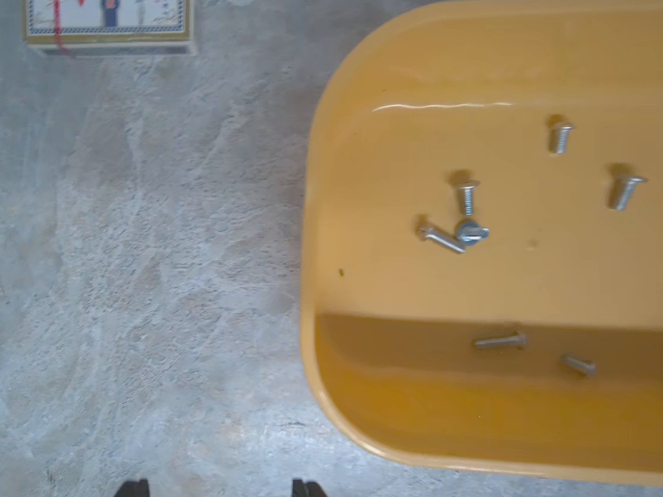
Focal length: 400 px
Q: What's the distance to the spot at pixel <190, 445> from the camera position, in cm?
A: 22
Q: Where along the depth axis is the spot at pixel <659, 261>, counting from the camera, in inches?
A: 10
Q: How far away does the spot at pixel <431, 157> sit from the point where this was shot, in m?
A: 0.22
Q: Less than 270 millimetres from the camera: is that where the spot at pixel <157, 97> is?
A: yes
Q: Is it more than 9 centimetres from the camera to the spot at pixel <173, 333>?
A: yes
